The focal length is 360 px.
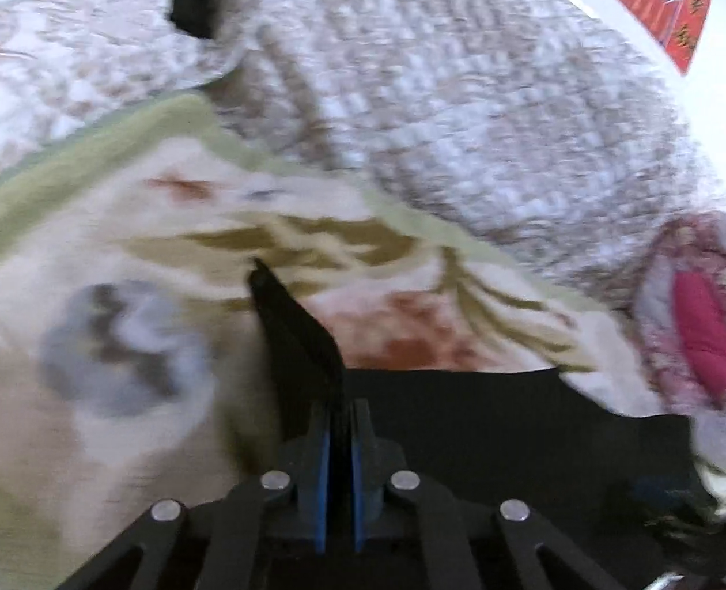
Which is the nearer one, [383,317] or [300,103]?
[383,317]

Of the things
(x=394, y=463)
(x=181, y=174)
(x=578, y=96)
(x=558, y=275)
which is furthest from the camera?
(x=558, y=275)

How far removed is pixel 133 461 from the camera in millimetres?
109

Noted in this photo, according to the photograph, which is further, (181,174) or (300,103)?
(300,103)

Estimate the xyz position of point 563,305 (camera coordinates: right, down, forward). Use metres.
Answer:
(0.310, 0.012, 0.484)

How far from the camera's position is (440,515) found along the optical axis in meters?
0.065

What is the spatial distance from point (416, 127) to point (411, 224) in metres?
0.141

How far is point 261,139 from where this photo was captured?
0.432 m

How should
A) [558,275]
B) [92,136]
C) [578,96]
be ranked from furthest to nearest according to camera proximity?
[558,275] > [578,96] > [92,136]

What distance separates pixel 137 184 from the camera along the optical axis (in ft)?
0.745

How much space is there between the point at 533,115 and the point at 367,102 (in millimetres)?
257

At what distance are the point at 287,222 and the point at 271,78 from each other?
0.242 m

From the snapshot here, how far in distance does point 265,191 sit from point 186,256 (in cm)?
12.5

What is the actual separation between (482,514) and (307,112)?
0.452 meters

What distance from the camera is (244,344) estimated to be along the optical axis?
181 millimetres

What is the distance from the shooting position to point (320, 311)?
0.824 ft

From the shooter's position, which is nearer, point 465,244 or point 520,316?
point 520,316

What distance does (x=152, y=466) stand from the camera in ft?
0.367

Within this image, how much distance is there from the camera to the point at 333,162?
1.450 feet

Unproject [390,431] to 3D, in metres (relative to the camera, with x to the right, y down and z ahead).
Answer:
(0.018, 0.082, 0.202)

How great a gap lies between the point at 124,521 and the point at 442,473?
173mm

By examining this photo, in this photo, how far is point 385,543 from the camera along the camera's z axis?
2.49 inches

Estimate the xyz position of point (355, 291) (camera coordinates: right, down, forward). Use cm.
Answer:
(-0.7, -0.3, 30.0)
